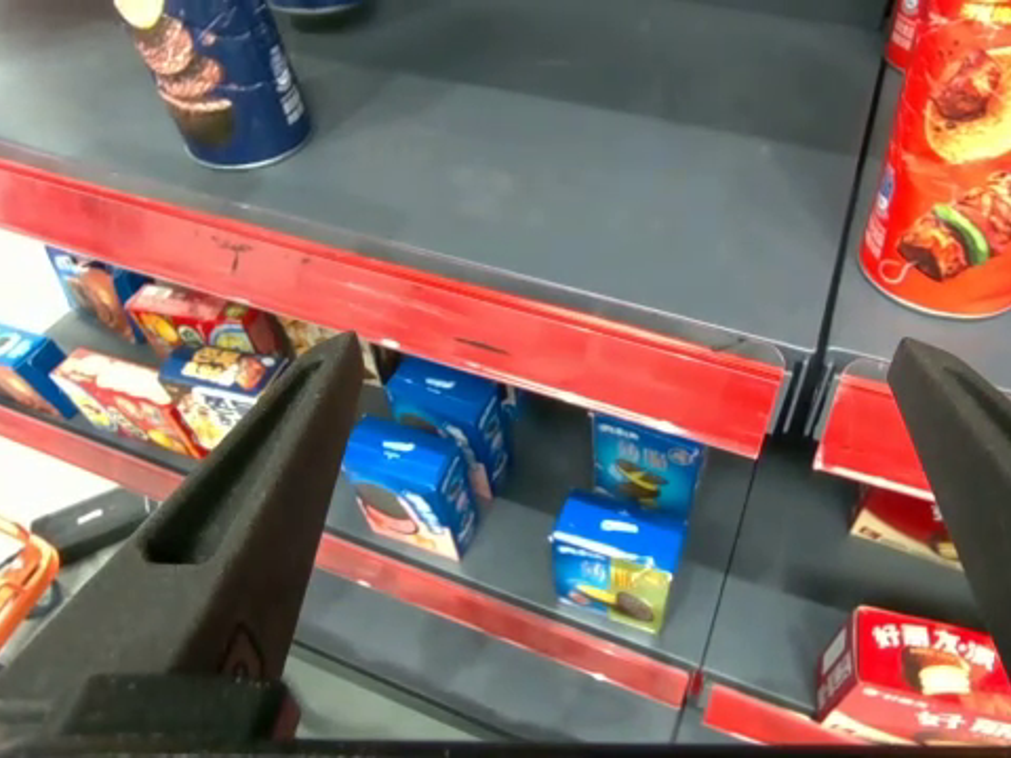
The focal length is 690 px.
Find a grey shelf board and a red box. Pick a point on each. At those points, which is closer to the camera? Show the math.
Grey shelf board: at (582, 154), depth ≈ 36.3 cm
Red box: at (910, 676), depth ≈ 47.2 cm
Compare the depths: 36.3 < 47.2
Closer: grey shelf board
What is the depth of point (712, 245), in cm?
31.7
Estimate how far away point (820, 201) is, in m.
0.33
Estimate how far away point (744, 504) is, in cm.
66.6
